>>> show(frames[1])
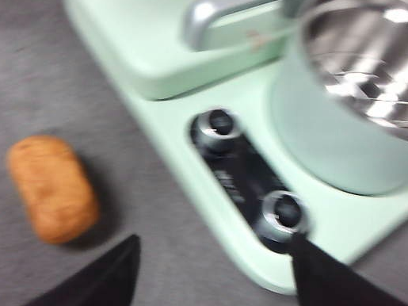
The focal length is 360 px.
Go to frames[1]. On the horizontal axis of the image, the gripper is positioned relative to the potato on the right.
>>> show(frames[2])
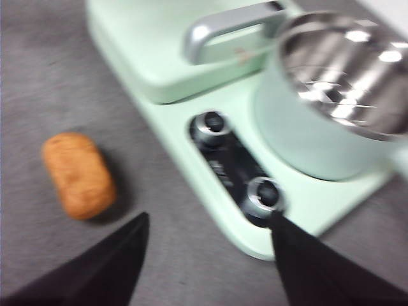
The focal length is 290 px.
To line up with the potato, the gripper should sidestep left.
